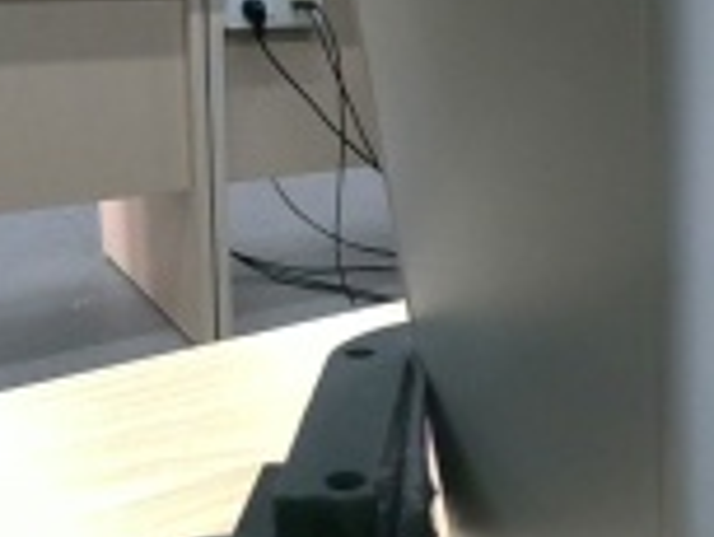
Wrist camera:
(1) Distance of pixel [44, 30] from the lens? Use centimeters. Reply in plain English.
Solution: Pixel [44, 30] appears at a camera distance of 161.5 cm.
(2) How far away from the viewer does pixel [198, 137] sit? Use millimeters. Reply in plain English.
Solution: The range from the camera to pixel [198, 137] is 1795 mm.
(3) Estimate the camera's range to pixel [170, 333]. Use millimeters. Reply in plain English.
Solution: Pixel [170, 333] lies at roughly 2076 mm from the camera.
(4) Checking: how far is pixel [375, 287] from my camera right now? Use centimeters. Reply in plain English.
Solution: The depth of pixel [375, 287] is 227.2 cm.
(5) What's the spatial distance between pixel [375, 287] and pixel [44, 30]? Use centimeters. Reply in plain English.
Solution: Taking depth into account, pixel [375, 287] and pixel [44, 30] are 91.9 cm apart.
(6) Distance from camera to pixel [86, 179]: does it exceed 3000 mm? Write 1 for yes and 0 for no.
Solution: 0
